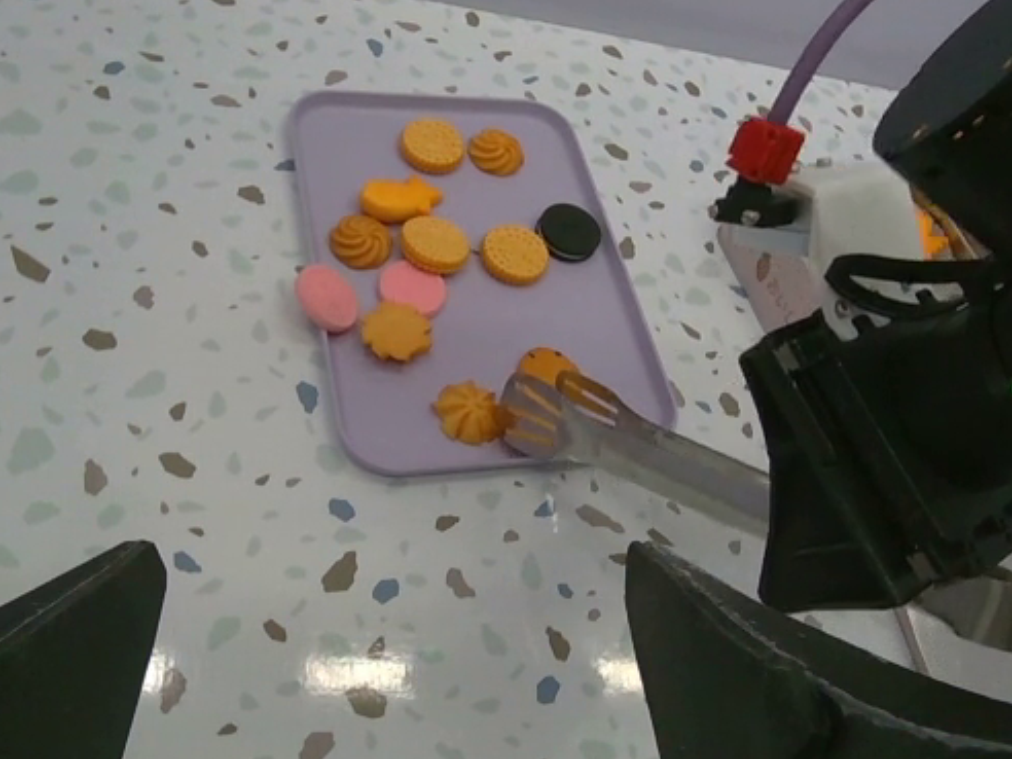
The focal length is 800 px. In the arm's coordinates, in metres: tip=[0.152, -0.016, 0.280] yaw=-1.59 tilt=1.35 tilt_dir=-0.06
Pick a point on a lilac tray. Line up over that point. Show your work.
Lilac tray: at (583, 313)
Spot straight below the gripper: (293, 748)
Error right in the image: about 0.174 m
Error up in the image: about 0.282 m
Image right, in the arm's axes = (cos(yaw), sin(yaw)) = (cos(-1.59), sin(-1.59)) = (-0.019, -1.000)
Image up, in the arm's axes = (-sin(yaw), cos(yaw)) = (1.000, -0.019)
Move = error right * image right + error up * image up = 0.174 * (-0.019, -1.000) + 0.282 * (1.000, -0.019) = (0.279, -0.179) m
New position = tip + move = (0.152, -0.016) + (0.279, -0.179) = (0.431, -0.195) m
Distance to move = sqrt(0.279^2 + (-0.179)^2) = 0.331 m
Lined up already (within 0.02 m)? 0.331 >= 0.02, so no
